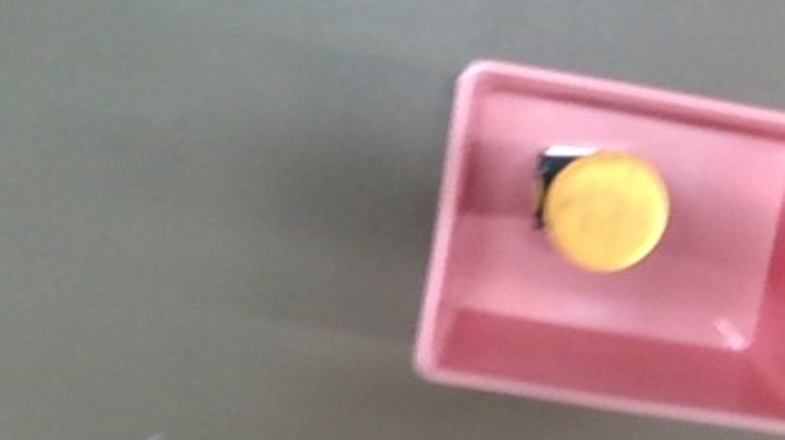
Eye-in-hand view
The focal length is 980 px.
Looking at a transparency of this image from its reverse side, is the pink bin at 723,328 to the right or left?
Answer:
Left
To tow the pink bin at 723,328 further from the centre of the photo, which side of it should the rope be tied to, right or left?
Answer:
Right
